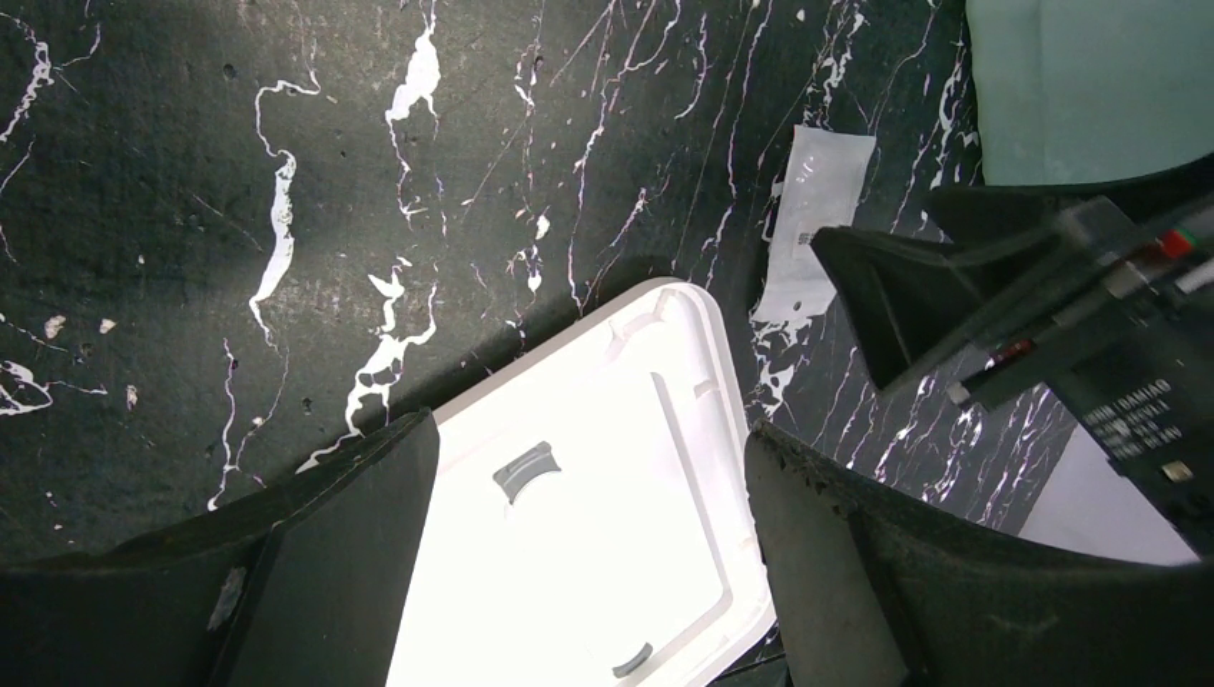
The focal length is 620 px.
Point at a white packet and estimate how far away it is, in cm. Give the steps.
Pixel: (828, 161)
Edge pixels: (792, 319), (835, 134)
Apparent size = sqrt((835 - 792)^2 + (319 - 134)^2) = 190 px
Real size: about 9.6 cm
Distance from the camera = focal length * real size / apparent size = 620 * 9.6 / 190 = 31.3 cm
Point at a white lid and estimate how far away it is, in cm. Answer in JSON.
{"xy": [587, 583], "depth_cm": 33.1}
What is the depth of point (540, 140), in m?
0.227
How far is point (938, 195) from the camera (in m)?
0.296
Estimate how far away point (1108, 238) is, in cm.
16.3
